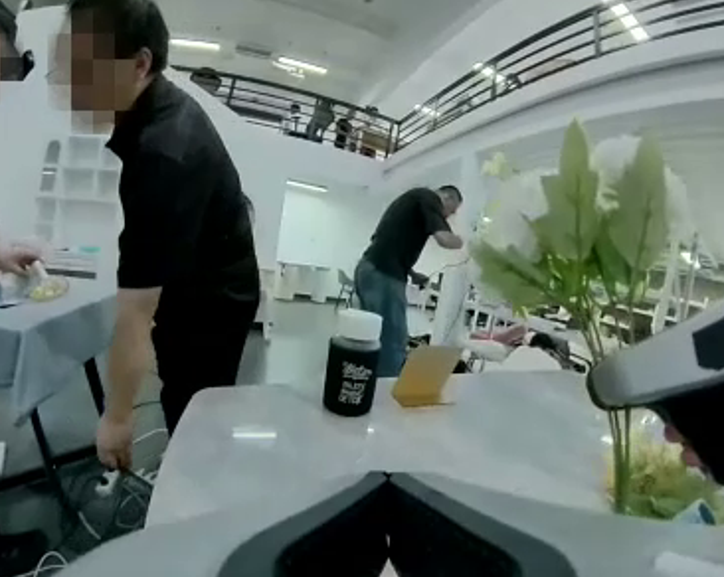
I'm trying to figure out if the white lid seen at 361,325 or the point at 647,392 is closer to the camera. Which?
the point at 647,392

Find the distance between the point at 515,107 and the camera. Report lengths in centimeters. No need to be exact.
It's roughly 244 centimeters from the lens.

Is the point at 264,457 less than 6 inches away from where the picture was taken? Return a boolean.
False

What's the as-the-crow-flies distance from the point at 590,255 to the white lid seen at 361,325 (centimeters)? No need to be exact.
The distance is about 33 centimeters.

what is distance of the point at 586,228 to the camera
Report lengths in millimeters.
Approximately 134 millimeters.

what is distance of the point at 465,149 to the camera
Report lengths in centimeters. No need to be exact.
321 centimeters or so.

